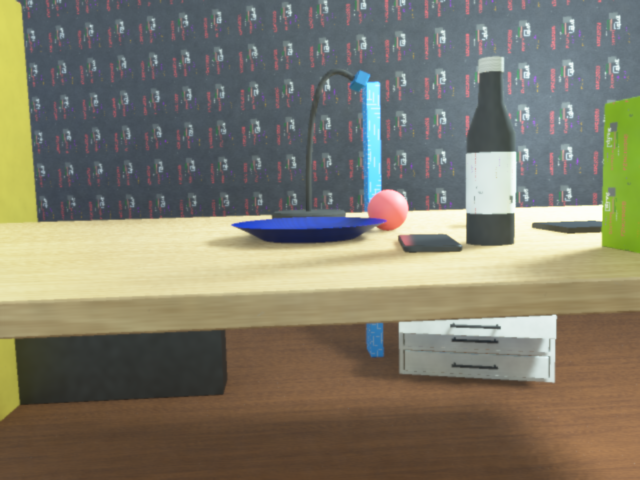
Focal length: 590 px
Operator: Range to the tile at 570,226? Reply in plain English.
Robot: It's 858 mm away.
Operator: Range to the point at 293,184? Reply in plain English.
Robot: It's 4277 mm away.
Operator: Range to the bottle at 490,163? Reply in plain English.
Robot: It's 714 mm away.
